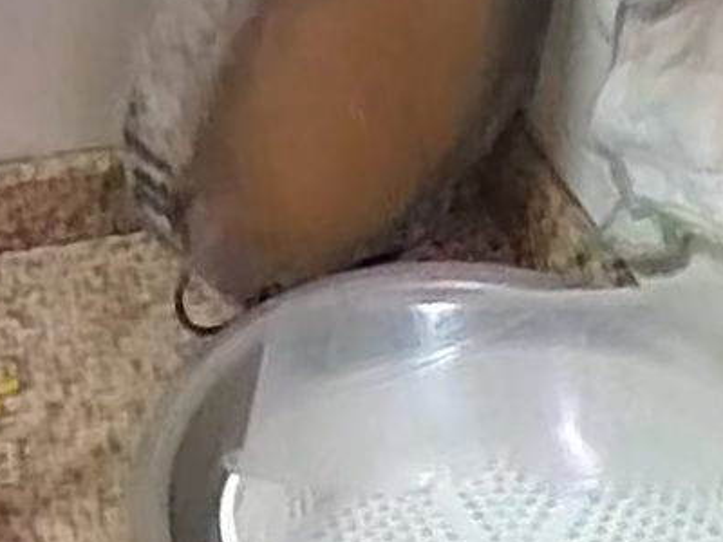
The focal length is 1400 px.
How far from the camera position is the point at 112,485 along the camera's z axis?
66.9cm

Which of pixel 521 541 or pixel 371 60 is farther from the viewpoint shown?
pixel 371 60

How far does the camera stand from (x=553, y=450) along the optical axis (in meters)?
0.645

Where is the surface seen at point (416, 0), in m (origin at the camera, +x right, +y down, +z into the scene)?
(0.027, -0.132, 0.693)

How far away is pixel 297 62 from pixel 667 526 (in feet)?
0.935

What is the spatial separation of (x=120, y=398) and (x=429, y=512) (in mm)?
175

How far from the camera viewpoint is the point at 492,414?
65.3cm

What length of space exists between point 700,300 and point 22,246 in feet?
1.223

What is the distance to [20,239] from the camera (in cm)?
77.4

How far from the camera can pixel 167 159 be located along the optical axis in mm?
633

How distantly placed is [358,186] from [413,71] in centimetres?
8.9

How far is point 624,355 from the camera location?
0.635 metres

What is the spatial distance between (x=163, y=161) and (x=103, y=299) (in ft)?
0.480

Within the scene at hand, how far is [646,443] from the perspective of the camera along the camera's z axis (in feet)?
2.077

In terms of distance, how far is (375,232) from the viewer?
82.8 cm

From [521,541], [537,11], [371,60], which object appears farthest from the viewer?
[537,11]

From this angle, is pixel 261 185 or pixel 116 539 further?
pixel 261 185

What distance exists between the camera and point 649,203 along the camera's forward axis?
2.170ft

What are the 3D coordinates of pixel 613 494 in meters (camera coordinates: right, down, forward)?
(0.114, 0.101, 0.636)

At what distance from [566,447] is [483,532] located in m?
0.056

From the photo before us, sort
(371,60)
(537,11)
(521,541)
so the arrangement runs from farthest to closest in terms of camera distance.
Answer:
(537,11) → (371,60) → (521,541)

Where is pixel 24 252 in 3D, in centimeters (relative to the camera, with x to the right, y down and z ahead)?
(-18.7, -1.1, 77.1)

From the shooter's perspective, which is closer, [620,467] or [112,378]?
[620,467]
